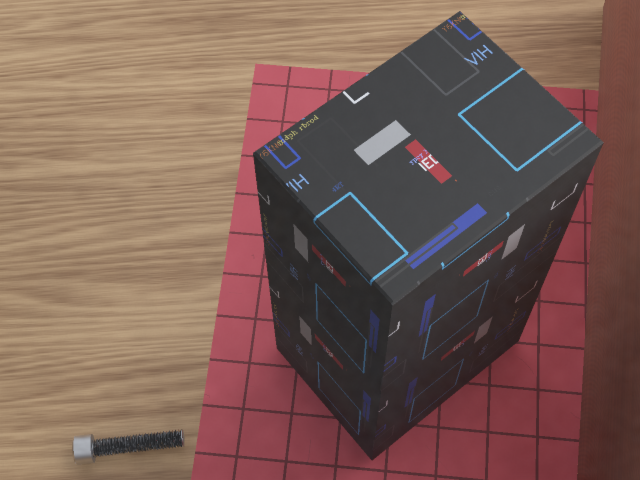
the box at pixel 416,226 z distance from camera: 32.8 centimeters
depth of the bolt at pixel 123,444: 46.7 centimeters
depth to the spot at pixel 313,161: 33.8 centimeters
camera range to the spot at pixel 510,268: 38.1 centimeters
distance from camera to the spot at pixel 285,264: 39.0 centimeters
